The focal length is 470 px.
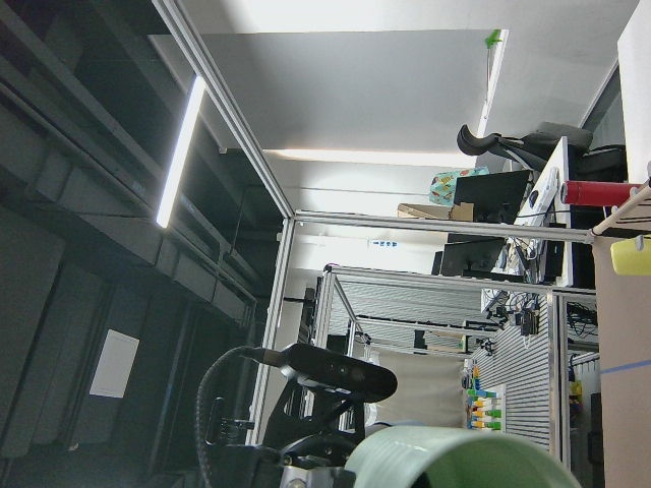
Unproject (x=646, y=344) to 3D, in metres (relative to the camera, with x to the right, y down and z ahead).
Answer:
(0.691, 0.220, 1.007)

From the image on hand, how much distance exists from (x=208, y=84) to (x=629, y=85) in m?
1.254

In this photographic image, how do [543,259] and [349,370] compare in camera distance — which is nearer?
[349,370]

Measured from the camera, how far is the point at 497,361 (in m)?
2.678

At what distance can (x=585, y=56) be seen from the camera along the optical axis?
2949 mm

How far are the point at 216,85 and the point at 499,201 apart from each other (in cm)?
159.8

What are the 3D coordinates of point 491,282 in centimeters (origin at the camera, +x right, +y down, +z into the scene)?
(69.5, 16.7, 196.5)

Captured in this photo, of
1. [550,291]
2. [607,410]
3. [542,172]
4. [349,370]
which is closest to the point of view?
[349,370]

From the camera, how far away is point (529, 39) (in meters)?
2.903

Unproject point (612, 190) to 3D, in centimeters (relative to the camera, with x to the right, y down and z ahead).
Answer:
(72.8, -13.1, 118.7)

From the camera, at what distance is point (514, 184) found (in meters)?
2.066

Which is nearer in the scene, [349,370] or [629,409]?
[349,370]

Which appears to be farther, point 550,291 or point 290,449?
point 550,291

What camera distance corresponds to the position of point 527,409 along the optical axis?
1966 mm

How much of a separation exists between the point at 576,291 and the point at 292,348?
174.7 cm

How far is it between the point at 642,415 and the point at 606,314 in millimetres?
298

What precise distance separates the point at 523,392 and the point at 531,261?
1.908 feet

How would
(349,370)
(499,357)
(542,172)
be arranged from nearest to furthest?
(349,370) < (542,172) < (499,357)

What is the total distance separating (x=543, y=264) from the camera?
191.0 centimetres

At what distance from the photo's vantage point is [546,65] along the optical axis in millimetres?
3062

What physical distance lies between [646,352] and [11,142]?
9.367 feet

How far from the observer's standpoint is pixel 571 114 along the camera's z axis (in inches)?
134.77

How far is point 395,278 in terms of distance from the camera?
6.959 ft
